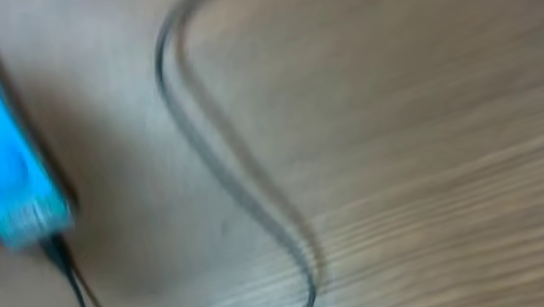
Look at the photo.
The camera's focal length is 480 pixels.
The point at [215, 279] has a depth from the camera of 31.4 cm.
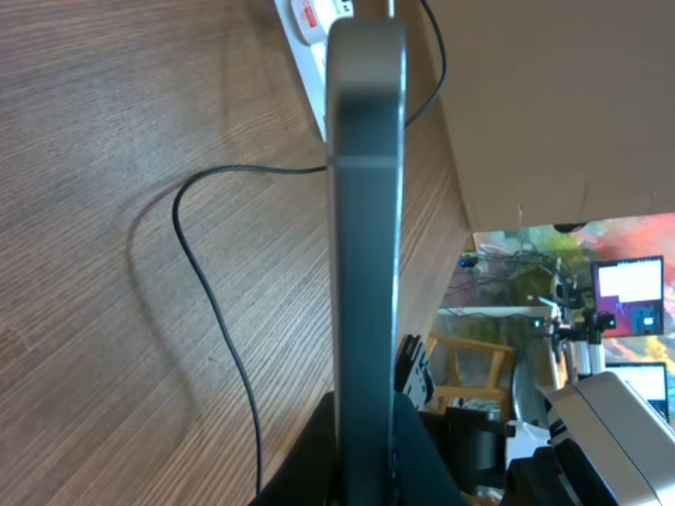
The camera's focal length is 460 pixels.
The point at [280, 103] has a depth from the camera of 44.1 cm.
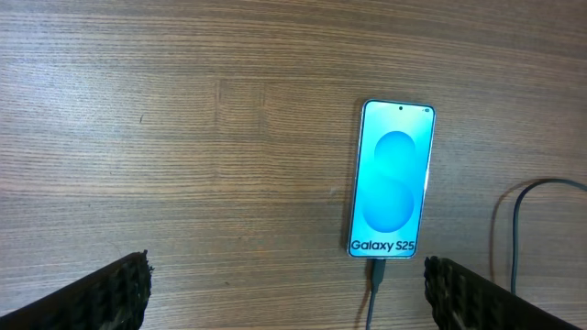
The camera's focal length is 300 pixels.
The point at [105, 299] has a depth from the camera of 7.4 cm.
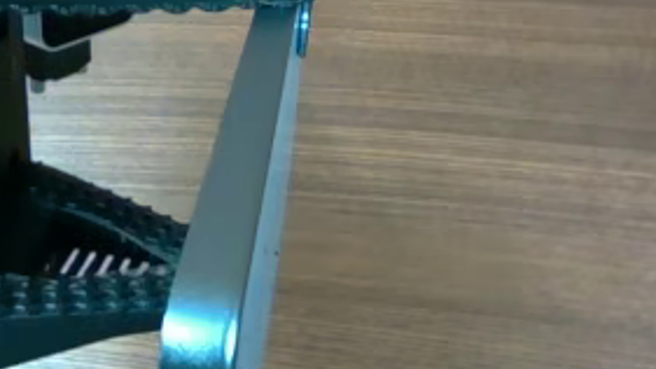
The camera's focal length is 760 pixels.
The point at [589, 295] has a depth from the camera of 41.8 cm.
